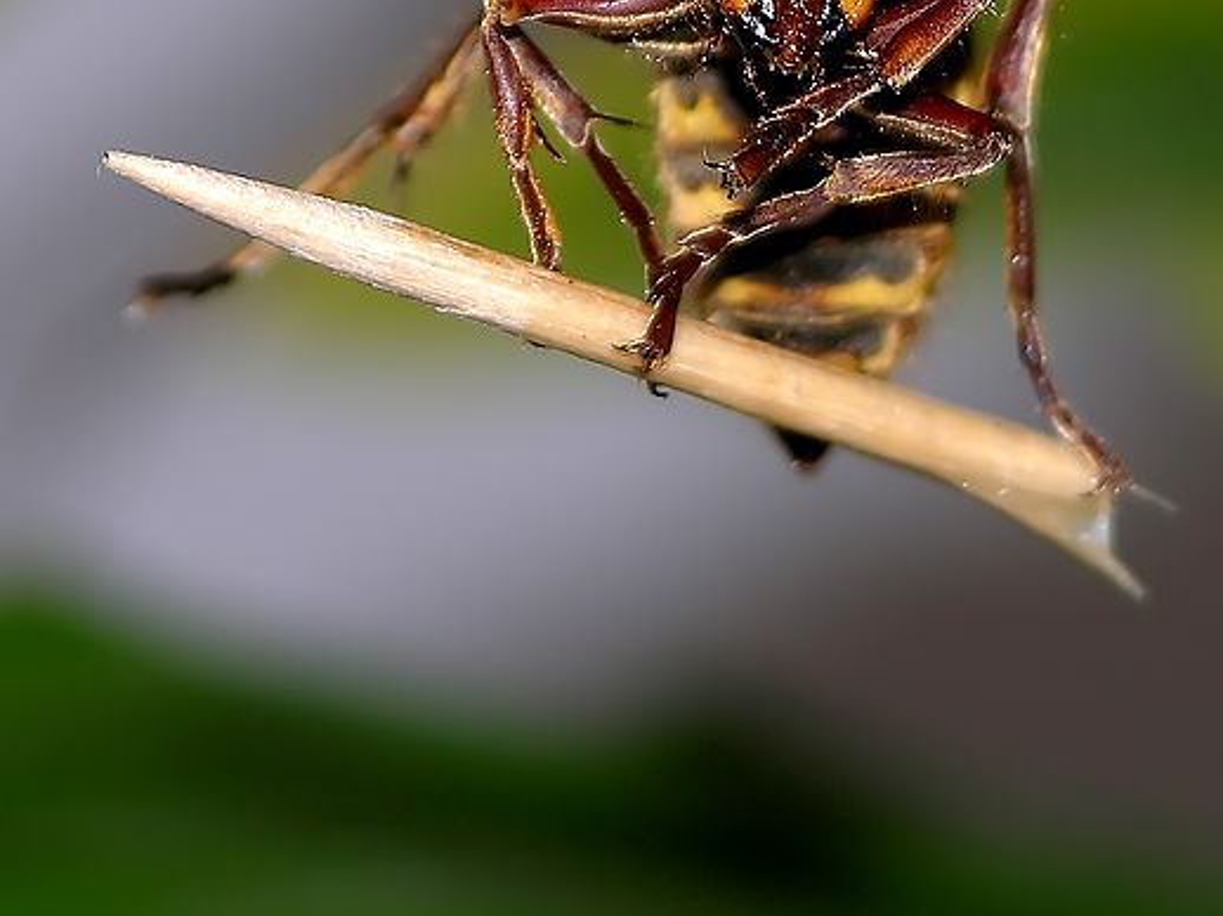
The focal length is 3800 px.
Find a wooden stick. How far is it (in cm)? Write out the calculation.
Pixel: (690, 367)
Edges: (109, 154), (1108, 508)
Apparent size = √((1108 − 109)² + (508 − 154)²) = 1060 px
True size ≈ 2.1 cm
Distance = focal length × true size / apparent size = 3800 × 2.1 / 1060 = 7.5 cm
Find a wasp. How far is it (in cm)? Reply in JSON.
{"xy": [794, 5], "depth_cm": 8.2}
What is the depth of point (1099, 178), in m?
0.111
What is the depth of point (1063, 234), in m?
0.109
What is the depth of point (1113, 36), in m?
0.115
